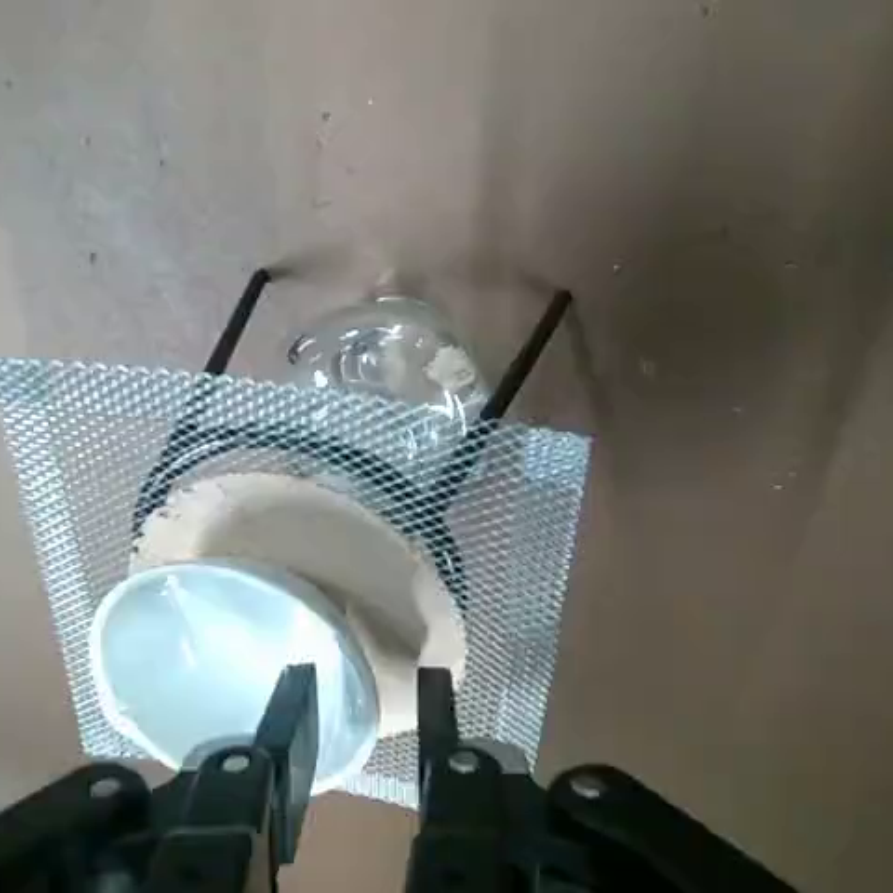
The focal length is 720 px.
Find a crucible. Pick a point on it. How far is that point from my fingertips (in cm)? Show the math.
Where the fingertips would meet: at (368, 702), depth ≈ 15.6 cm
Crucible: at (218, 661), depth ≈ 16.4 cm
Ahead = object depth - fingertip depth = 16.4 - 15.6 = 0.8 cm
Right of the fingertips ≈ -3.5 cm
Down from the fingertips ≈ -0.6 cm
Total distance = √(ahead² + right² + down²) = √(0.8² + (-3.5)² + (-0.6)²) = 3.6 cm
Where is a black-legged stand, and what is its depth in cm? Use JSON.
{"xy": [525, 354], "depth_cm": 21.2}
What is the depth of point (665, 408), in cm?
26.3
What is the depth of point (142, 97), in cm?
24.4
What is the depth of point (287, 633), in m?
0.156
